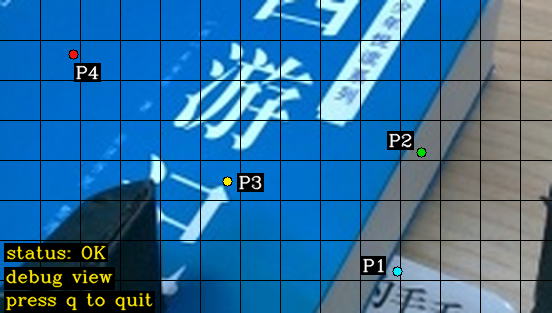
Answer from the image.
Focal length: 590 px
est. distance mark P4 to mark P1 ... 93 millimeters
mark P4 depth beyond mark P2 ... 25 millimeters
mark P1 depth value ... 130 millimeters
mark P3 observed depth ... 113 millimeters
